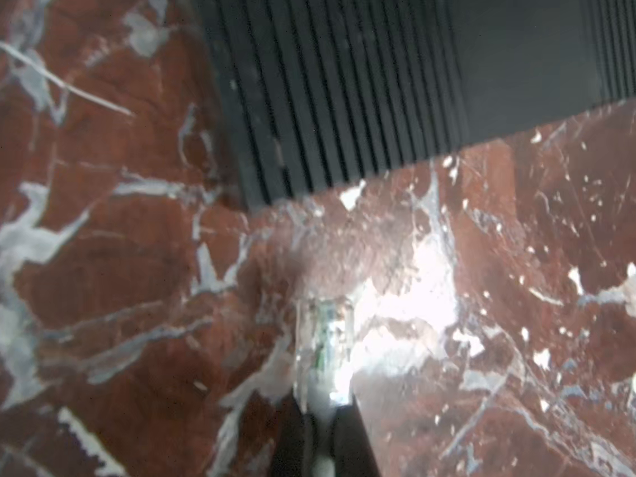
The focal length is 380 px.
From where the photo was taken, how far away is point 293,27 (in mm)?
64

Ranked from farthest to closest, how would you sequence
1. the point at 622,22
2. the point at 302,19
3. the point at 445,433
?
1. the point at 445,433
2. the point at 622,22
3. the point at 302,19

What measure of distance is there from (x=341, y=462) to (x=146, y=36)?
0.09 metres

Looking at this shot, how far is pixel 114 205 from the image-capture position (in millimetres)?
83

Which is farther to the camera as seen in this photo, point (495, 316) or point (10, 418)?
point (495, 316)

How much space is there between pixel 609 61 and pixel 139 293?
125 mm

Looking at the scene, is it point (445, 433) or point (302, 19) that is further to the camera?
point (445, 433)

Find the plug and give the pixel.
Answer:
(325, 341)

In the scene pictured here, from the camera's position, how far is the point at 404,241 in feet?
0.35

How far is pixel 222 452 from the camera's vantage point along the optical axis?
3.84 inches

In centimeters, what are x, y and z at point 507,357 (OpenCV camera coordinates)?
(6.2, 3.5, 12.5)

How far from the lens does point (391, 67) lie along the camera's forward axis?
7.0cm

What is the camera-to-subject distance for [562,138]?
0.401ft

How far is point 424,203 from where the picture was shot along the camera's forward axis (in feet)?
0.35

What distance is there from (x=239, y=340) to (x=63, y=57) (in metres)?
0.07

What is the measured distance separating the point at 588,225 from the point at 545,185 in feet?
0.08

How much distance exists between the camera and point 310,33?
2.52 inches

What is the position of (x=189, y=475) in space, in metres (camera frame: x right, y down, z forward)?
(-0.030, 0.052, 0.096)
